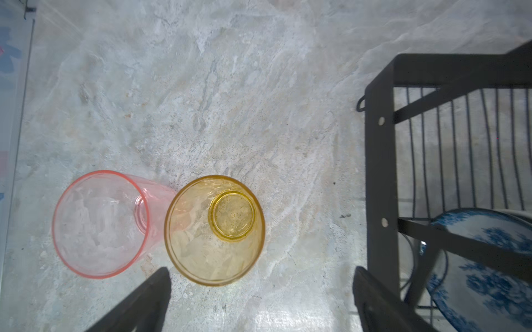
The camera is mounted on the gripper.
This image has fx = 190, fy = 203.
- After exchanging the two side halves of this picture, would the right half contain the part of the blue-and-white patterned bowl @ (475,289)?
- no
- Would the pink tumbler @ (115,239) survive a crop that discards everything to the left of the gripper?
- no
